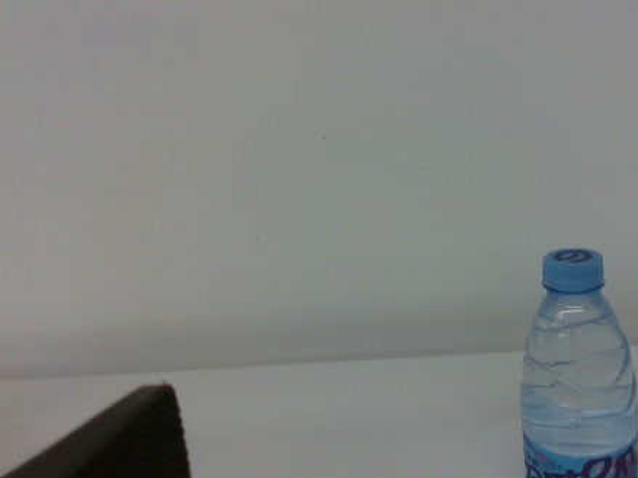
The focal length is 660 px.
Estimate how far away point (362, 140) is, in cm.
59.7
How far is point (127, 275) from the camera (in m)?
0.653
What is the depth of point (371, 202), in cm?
61.7
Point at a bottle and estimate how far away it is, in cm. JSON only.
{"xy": [579, 377], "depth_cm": 34.1}
